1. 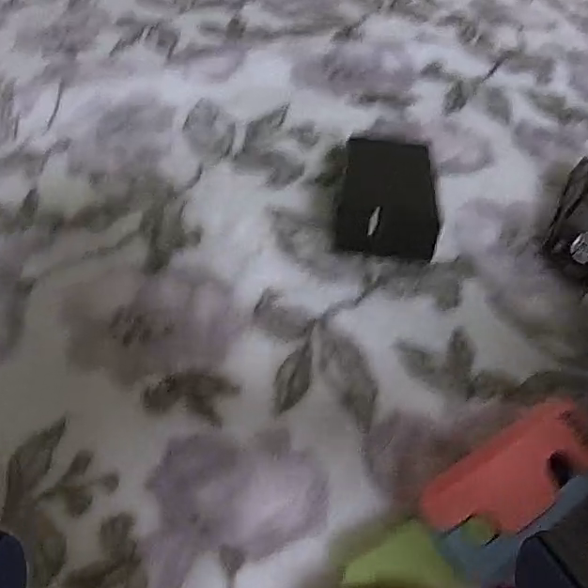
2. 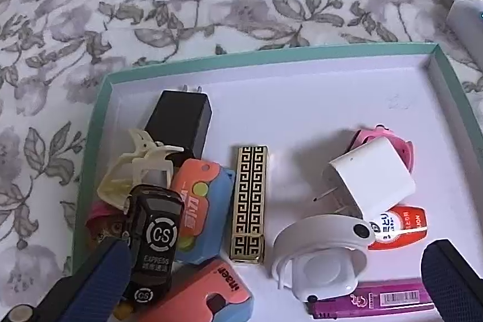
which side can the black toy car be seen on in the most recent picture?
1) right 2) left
2
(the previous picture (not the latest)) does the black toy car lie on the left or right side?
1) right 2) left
1
